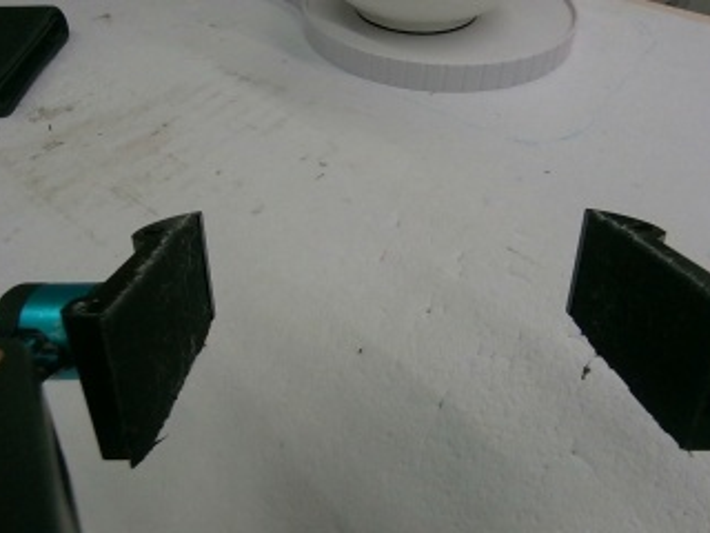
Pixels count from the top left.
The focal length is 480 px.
How far would I have to move to get from the point at (413, 347) to the point at (285, 316) in a straight line, in cm? Answer: 4.2 centimetres
How far would I have to move to get from the point at (27, 240) to the point at (167, 145) in a straight line, in cm? Answer: 7.1 centimetres
How far would I have to move to get from the point at (327, 285) to the point at (376, 383) in a straight line, in cm? Answer: 4.0 centimetres
